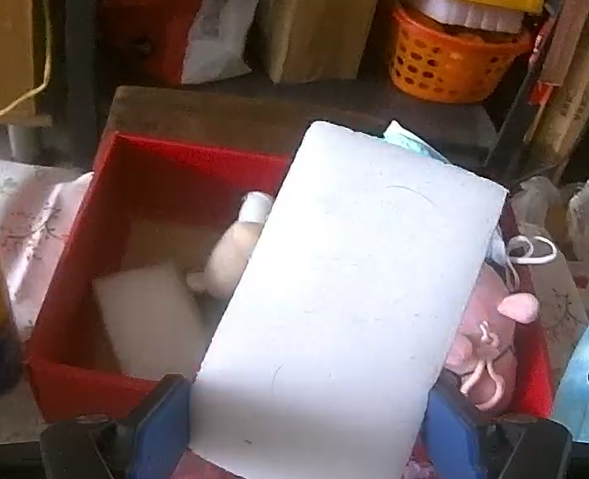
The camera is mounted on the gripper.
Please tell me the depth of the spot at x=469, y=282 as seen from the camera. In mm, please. 143
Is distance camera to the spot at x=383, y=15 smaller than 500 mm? No.
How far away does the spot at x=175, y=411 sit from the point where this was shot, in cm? 12.6
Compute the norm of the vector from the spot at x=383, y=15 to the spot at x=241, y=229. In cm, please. 59.8
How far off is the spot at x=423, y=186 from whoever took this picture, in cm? 15.3
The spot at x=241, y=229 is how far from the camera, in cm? 32.9
